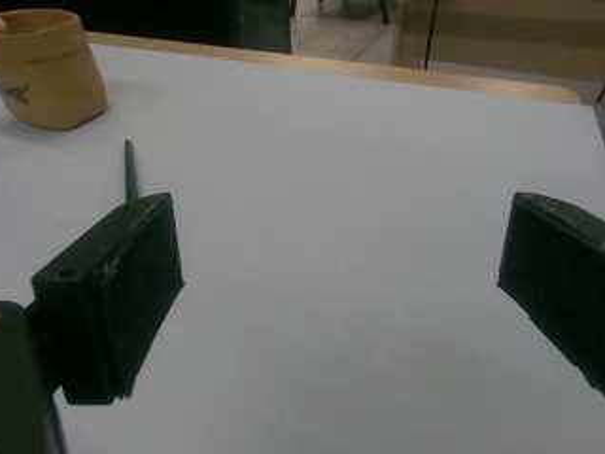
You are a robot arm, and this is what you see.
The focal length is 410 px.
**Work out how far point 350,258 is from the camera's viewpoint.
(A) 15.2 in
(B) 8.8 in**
(B)

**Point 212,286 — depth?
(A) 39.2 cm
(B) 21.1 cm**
(B)

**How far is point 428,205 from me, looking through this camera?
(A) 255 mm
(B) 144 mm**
(A)

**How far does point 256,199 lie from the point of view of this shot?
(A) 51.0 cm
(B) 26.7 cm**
(B)

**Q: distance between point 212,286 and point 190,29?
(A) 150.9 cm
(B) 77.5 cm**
(A)

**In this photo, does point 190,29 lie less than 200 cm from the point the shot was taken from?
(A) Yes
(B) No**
(A)

